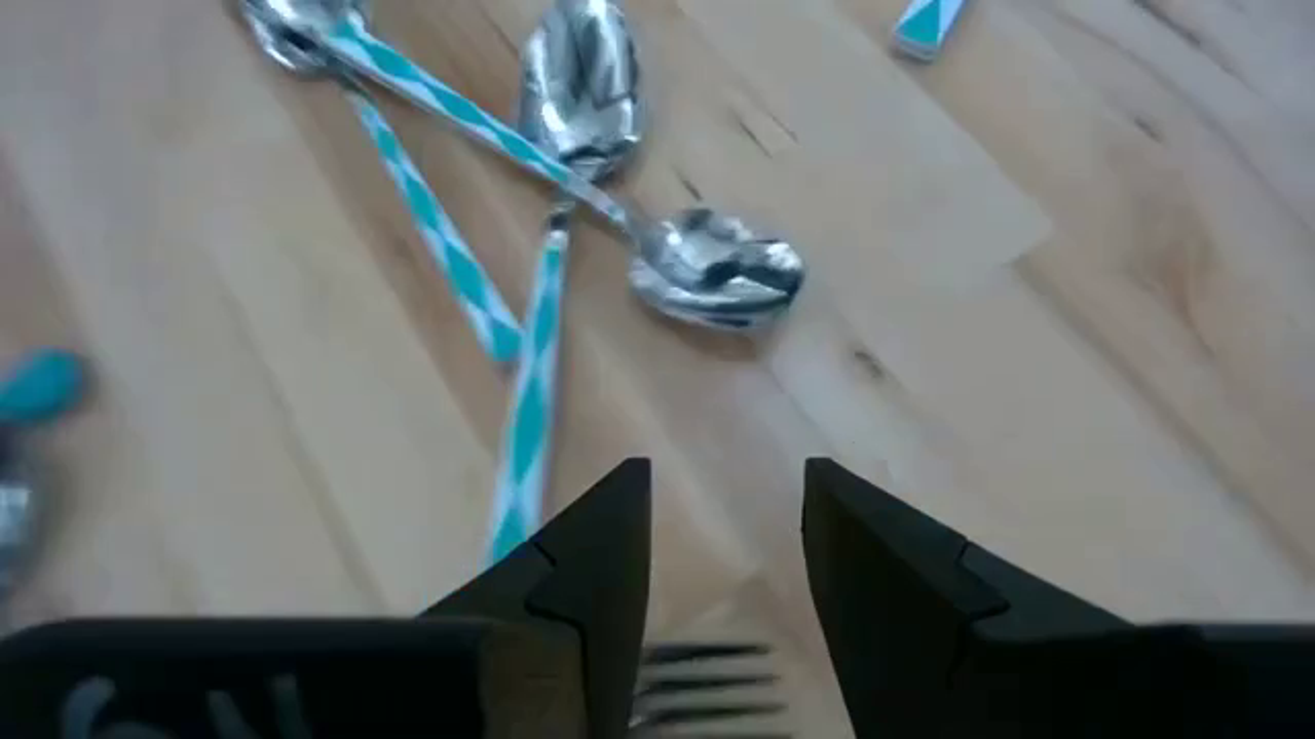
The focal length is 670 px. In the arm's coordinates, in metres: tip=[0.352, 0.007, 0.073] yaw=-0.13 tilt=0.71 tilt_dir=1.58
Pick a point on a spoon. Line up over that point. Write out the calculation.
Spoon: pixel (728, 269)
Where the gripper would land: (741, 531)
Error right in the picture ~ -0.001 m
Error up in the picture ~ 0.067 m
Picture right, in the arm's axes = (cos(yaw), sin(yaw)) = (cos(-0.13), sin(-0.13)) = (0.992, -0.130)
Picture up, in the arm's axes = (-sin(yaw), cos(yaw)) = (0.130, 0.992)
Move = error right * picture right + error up * picture up = -0.001 * (0.992, -0.130) + 0.067 * (0.130, 0.992) = (0.008, 0.067) m
New position = tip + move = (0.352, 0.007) + (0.008, 0.067) = (0.360, 0.074) m
Distance to move = sqrt(0.008**2 + 0.067**2) = 0.067 m
Lined up before the move (within 0.02 m)? 0.067 >= 0.02, so no
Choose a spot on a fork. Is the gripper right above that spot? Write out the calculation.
Fork: pixel (664, 711)
Where the gripper would land: (741, 531)
Error right in the picture ~ -0.021 m
Error up in the picture ~ -0.043 m
Picture right, in the arm's axes = (cos(yaw), sin(yaw)) = (cos(-0.13), sin(-0.13)) = (0.992, -0.130)
Picture up, in the arm's axes = (-sin(yaw), cos(yaw)) = (0.130, 0.992)
Move = error right * picture right + error up * picture up = -0.021 * (0.992, -0.130) + (-0.043) * (0.130, 0.992) = (-0.026, -0.040) m
New position = tip + move = (0.352, 0.007) + (-0.026, -0.040) = (0.326, -0.033) m
Distance to move = sqrt((-0.026)**2 + (-0.040)**2) = 0.048 m
Lined up (within 0.02 m)? 0.048 >= 0.02, so no
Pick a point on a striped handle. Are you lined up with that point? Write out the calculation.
Striped handle: pixel (477, 294)
Where the gripper would land: (741, 531)
Error right in the picture ~ -0.074 m
Error up in the picture ~ 0.067 m
Picture right, in the arm's axes = (cos(yaw), sin(yaw)) = (cos(-0.13), sin(-0.13)) = (0.992, -0.130)
Picture up, in the arm's axes = (-sin(yaw), cos(yaw)) = (0.130, 0.992)
Move = error right * picture right + error up * picture up = -0.074 * (0.992, -0.130) + 0.067 * (0.130, 0.992) = (-0.065, 0.076) m
New position = tip + move = (0.352, 0.007) + (-0.065, 0.076) = (0.287, 0.083) m
Distance to move = sqrt((-0.065)**2 + 0.076**2) = 0.100 m
Lined up (within 0.02 m)? 0.100 >= 0.02, so no
